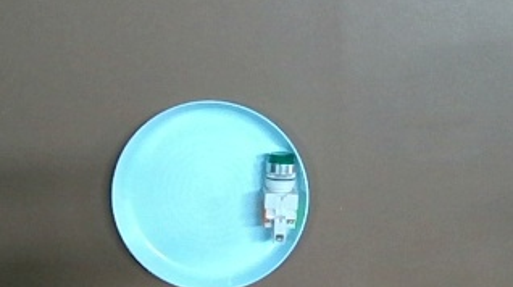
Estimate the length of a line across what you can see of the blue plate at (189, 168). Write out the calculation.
Actual size ≈ 18.4 cm
Edge pixels: (112, 196), (307, 196)
Size in the image = 307 - 112 = 195 px
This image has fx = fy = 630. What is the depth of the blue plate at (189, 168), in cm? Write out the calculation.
Depth = focal length × actual size / size in the image = 630 × 18.4 / 195 = 59.4 cm
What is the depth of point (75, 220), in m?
0.605
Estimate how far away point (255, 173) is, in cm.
59.7
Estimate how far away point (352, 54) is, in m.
0.582
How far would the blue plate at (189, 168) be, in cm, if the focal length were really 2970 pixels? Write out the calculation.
Depth = focal length × actual size / size in the image = 2970 × 18.4 / 195 = 280.2 cm
